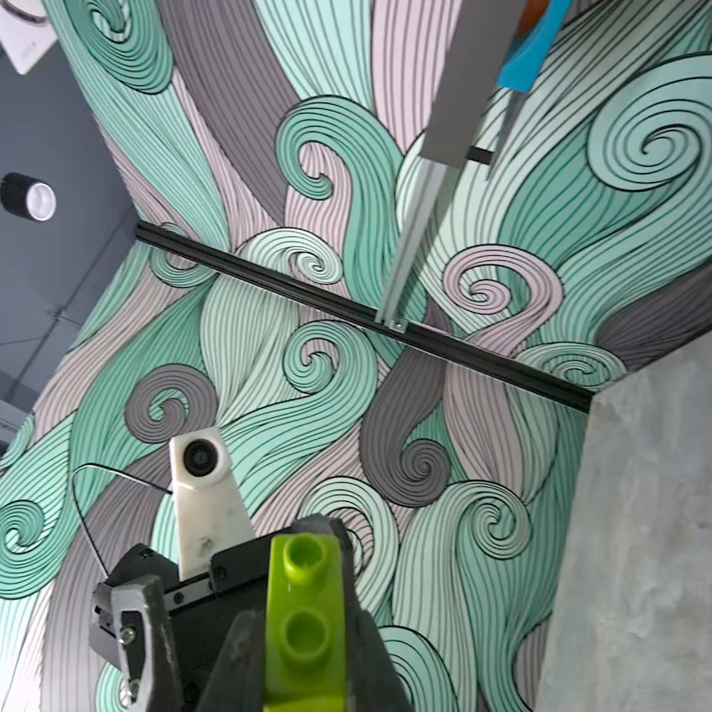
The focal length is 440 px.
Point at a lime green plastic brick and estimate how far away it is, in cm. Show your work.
Pixel: (304, 646)
Edge pixels: (265, 655), (345, 656)
Apparent size = sqrt((345 - 265)^2 + (656 - 655)^2) = 80 px
Physical size ≈ 1.4 cm
Distance from the camera = focal length * physical size / apparent size = 440 * 1.4 / 80 = 7.7 cm
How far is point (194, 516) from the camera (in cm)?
28.4
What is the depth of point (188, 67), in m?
0.563
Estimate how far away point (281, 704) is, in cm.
6.8
